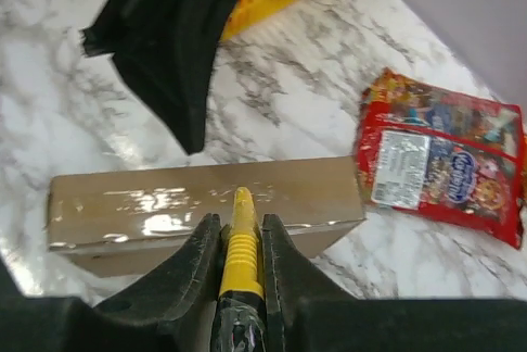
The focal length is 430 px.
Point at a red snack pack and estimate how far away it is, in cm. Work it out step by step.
Location: (439, 151)
Opposite edges: (359, 132), (520, 177)
Size in pixels = √((520 - 359)² + (177 - 132)²) = 167 px
True size ≈ 21.9 cm
Distance = focal length · true size / size in pixels = 430 · 21.9 / 167 = 56.4 cm
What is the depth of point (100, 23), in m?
0.27
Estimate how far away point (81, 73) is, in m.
0.59
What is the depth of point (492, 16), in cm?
61.2
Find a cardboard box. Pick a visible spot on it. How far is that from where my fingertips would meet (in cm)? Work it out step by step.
Where the fingertips would meet: at (243, 223), depth ≈ 14.9 cm
Cardboard box: at (117, 224), depth ≈ 33.9 cm
Ahead = object depth - fingertip depth = 33.9 - 14.9 = 19.0 cm
Right of the fingertips ≈ -10.8 cm
Down from the fingertips ≈ 2.6 cm
Straight-line distance = √(ahead² + right² + down²) = √(19.0² + (-10.8)² + 2.6²) = 22.0 cm
